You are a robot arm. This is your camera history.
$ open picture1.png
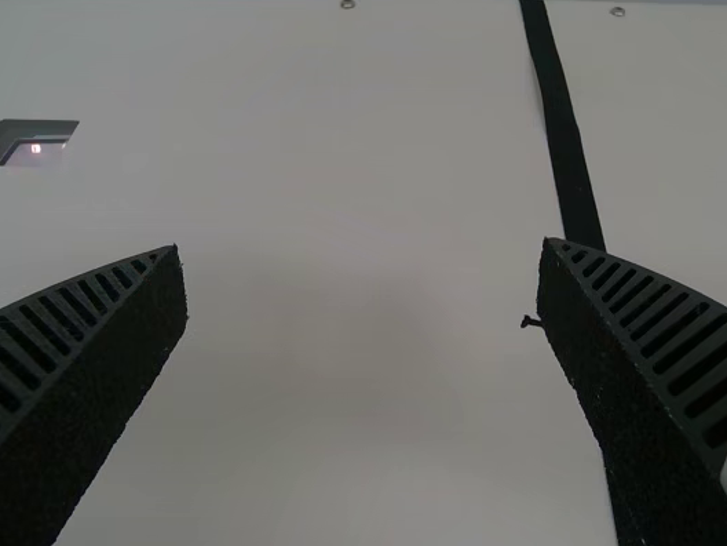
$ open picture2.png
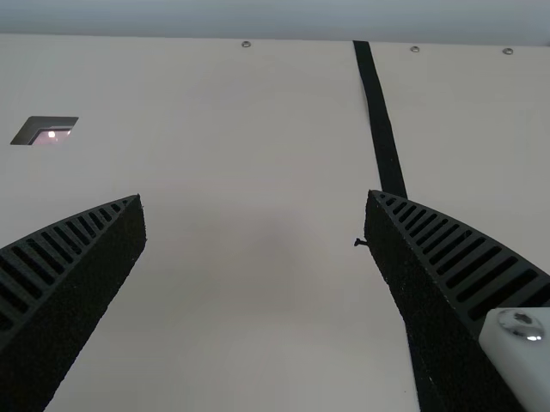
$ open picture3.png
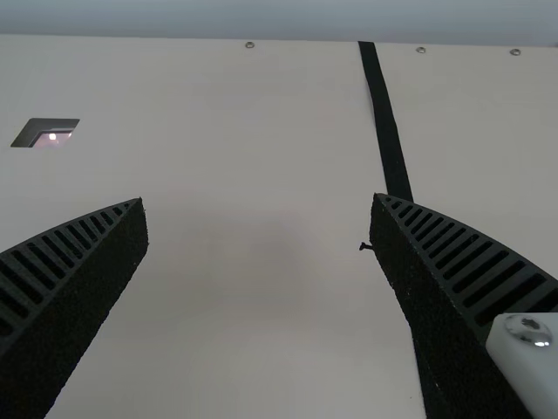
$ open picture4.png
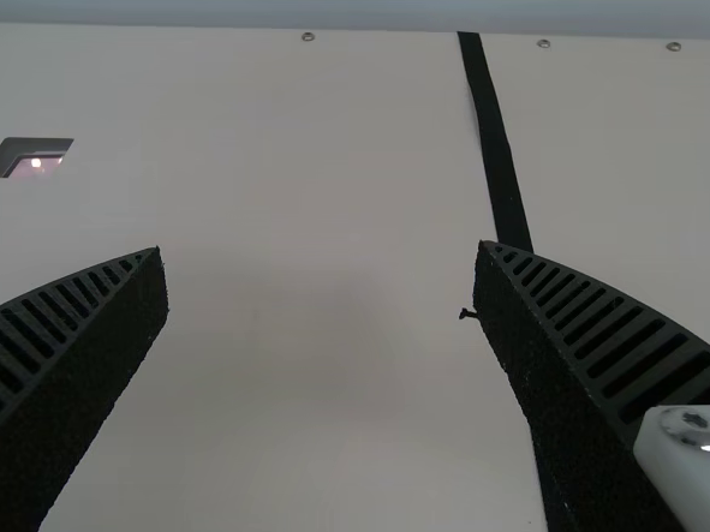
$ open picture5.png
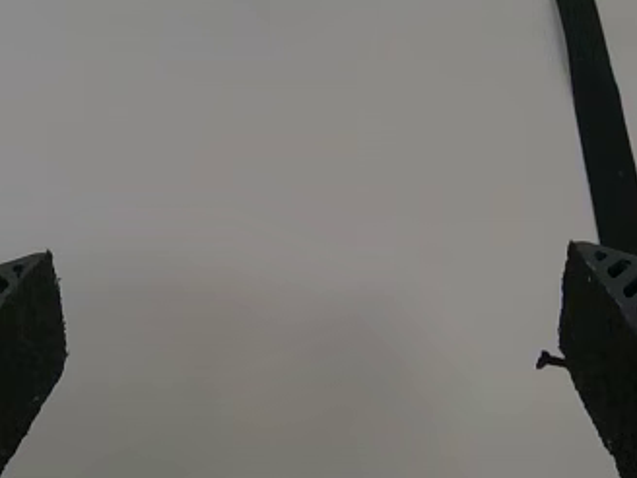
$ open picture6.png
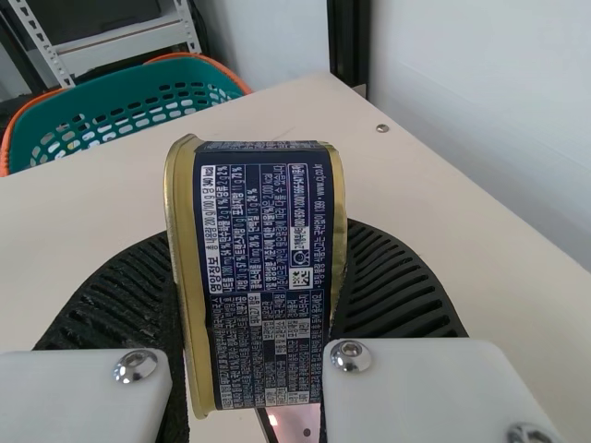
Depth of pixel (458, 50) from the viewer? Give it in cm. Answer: 33.9 centimetres
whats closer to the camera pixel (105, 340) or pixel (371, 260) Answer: pixel (105, 340)
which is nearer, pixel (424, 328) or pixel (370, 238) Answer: pixel (424, 328)
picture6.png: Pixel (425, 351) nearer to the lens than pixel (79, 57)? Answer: yes
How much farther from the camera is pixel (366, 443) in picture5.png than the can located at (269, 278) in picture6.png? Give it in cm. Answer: 18.8 centimetres
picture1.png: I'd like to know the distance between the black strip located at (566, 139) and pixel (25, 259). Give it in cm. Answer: 37.4 centimetres
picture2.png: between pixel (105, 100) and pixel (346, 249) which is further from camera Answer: pixel (105, 100)
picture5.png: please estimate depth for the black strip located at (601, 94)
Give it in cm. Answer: 39.9 centimetres
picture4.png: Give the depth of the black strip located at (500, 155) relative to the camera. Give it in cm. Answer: 39.8 centimetres
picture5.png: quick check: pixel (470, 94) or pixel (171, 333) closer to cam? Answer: pixel (171, 333)
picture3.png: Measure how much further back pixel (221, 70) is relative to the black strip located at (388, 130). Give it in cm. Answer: 7.6 centimetres
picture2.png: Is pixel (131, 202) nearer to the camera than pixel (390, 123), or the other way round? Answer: pixel (131, 202)
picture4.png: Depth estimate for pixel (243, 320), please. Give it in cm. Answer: 30.5 centimetres
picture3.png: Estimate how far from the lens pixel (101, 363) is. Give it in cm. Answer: 25.1 centimetres
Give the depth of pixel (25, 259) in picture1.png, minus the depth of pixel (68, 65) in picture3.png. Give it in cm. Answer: -13.5 centimetres
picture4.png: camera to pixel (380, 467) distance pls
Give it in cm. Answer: 25.3 centimetres
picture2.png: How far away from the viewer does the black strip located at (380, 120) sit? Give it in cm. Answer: 40.6 centimetres
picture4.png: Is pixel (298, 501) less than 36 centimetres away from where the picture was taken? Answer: yes
